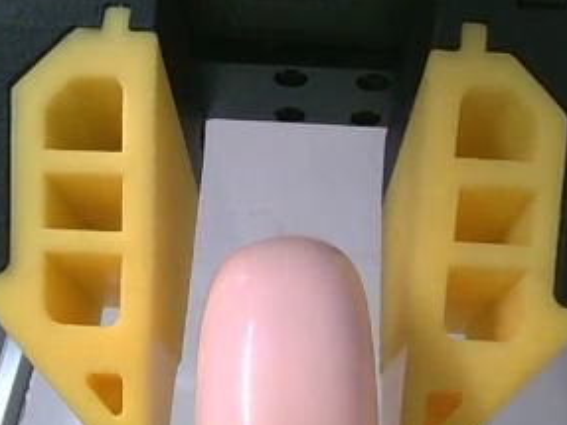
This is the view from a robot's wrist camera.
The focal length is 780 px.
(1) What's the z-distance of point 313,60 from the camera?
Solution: approx. 14.2 cm
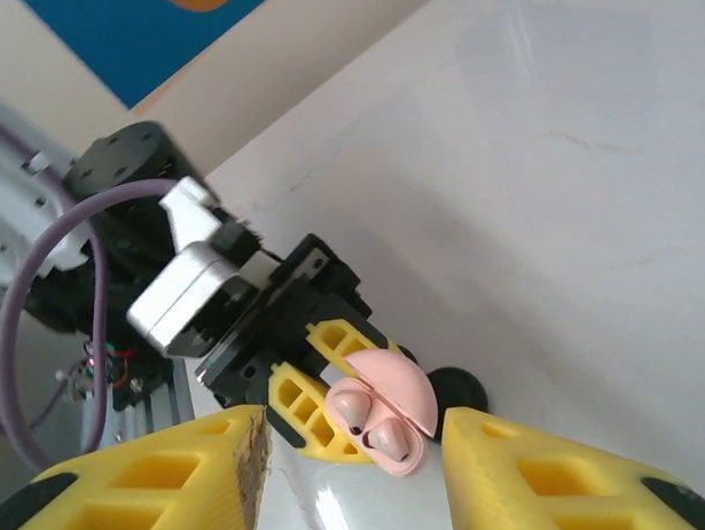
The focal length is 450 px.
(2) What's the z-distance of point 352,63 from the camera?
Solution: approx. 69.7 cm
